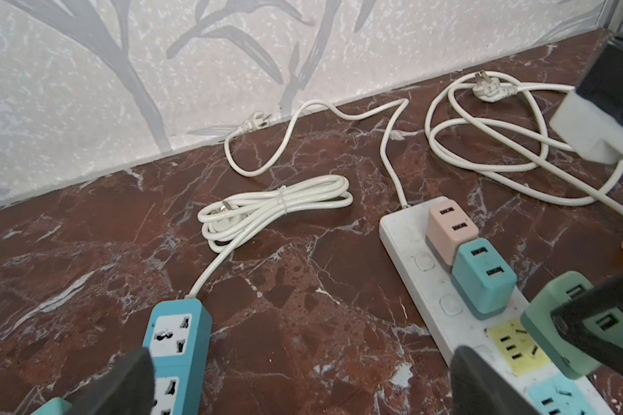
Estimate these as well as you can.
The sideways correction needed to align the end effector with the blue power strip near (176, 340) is 108 mm left.
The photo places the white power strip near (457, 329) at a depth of 282 mm.
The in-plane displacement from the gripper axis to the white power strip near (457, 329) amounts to 128 mm right and 147 mm down.
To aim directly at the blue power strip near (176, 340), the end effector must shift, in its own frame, down.
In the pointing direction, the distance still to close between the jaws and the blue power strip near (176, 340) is 153 mm.
